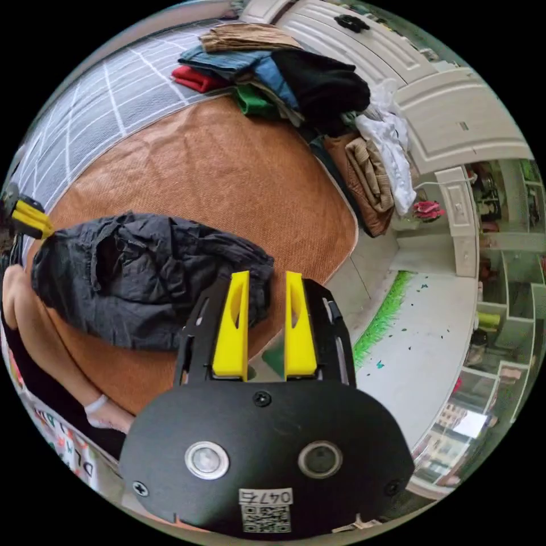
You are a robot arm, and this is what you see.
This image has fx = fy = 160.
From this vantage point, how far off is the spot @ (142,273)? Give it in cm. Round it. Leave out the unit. 25
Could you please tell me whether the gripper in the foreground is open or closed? The gripper is open.
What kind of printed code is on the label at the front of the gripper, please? A QR code
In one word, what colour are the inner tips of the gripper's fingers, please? Yellow
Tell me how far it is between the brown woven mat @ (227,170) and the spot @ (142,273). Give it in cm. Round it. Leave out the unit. 31
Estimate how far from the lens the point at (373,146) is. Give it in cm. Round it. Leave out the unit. 32
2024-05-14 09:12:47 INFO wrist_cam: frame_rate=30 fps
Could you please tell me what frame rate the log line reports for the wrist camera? The log line reports a frame rate of 30 fps.
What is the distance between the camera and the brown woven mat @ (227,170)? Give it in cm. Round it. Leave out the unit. 34
